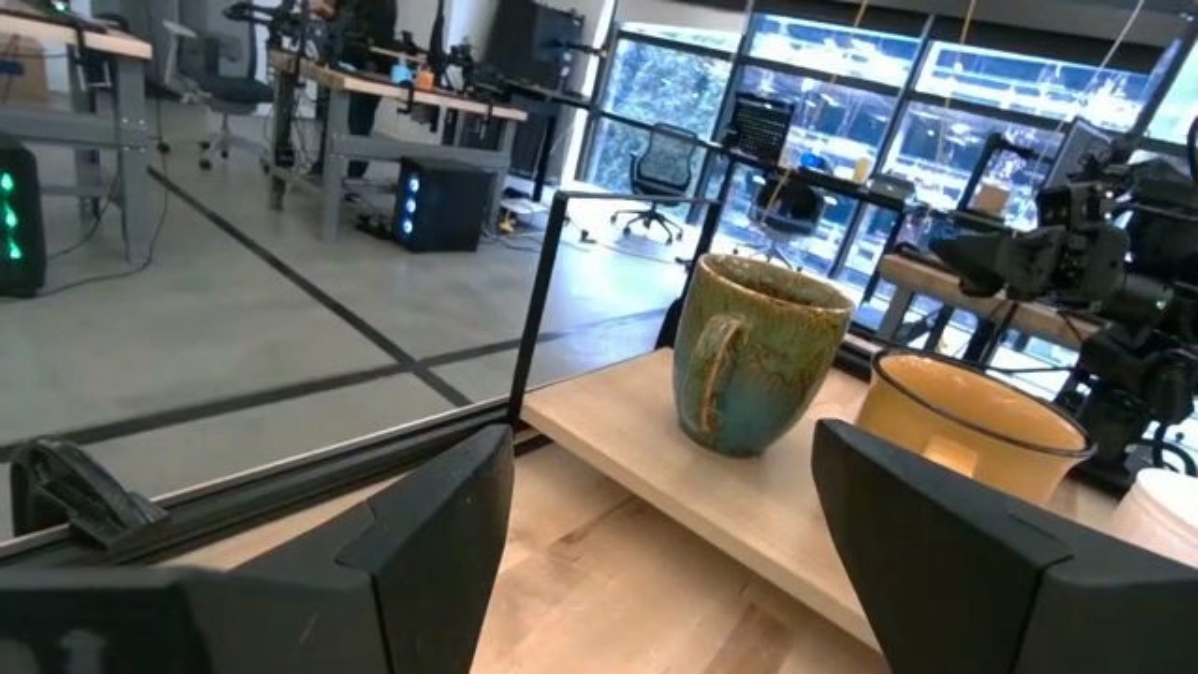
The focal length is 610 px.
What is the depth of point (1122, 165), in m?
0.566
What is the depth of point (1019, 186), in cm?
326.2
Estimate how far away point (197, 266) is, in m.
2.563
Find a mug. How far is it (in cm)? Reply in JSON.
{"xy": [762, 324], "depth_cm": 33.7}
